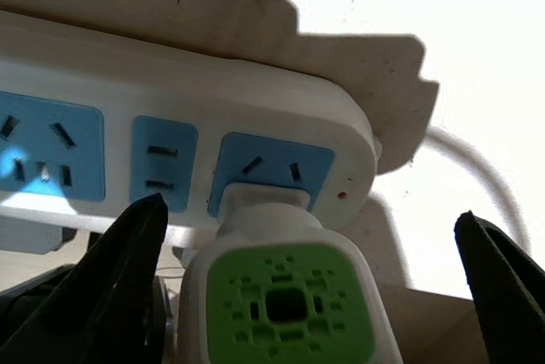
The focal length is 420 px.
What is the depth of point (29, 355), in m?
0.069
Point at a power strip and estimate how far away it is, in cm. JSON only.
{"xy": [39, 120], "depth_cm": 10.6}
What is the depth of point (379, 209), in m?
0.184
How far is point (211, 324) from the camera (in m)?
0.084
